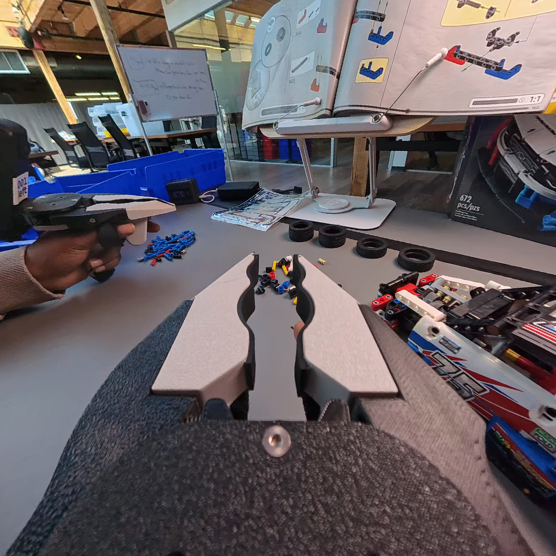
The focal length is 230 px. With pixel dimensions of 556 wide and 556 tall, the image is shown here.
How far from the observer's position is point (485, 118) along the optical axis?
1.060 feet

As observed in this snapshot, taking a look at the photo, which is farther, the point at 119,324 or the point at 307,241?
the point at 307,241

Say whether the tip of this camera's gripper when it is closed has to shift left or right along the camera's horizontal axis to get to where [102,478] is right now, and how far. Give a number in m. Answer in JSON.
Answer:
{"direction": "left", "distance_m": 0.035}

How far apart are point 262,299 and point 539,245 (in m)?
0.389

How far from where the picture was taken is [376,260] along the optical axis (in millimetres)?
330

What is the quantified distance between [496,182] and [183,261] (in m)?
0.487

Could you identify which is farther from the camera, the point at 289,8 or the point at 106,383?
the point at 289,8

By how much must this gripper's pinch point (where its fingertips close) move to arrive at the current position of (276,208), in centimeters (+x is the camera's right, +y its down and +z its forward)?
(-0.4, -14.3, 38.0)

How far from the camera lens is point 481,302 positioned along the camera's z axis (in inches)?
6.97

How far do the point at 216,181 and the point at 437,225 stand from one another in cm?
65.4

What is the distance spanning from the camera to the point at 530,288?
173 millimetres

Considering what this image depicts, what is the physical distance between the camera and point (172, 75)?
250.5 centimetres

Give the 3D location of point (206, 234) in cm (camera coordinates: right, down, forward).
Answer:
(-14.3, -8.8, 46.6)

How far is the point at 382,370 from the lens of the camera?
2.69 inches

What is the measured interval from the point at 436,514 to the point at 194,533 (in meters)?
0.041

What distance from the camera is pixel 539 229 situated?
0.319 metres

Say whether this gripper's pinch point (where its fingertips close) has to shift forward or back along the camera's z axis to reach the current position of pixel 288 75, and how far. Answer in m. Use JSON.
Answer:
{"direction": "forward", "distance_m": 0.262}

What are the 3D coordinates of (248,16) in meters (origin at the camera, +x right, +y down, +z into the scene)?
(-0.507, -4.412, 3.942)

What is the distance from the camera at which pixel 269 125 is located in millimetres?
469

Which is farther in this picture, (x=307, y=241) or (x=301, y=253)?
(x=307, y=241)

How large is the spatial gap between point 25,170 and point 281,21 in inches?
18.29

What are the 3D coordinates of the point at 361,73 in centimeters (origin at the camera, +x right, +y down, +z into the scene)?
(11.4, -28.0, 32.0)

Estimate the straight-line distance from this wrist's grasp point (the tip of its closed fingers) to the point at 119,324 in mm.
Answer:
233

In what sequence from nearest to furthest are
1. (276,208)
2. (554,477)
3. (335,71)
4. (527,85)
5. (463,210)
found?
1. (554,477)
2. (527,85)
3. (335,71)
4. (463,210)
5. (276,208)

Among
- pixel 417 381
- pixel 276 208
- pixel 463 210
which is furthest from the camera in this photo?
pixel 276 208

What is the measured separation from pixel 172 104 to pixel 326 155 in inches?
119.51

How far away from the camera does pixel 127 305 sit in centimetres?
30.2
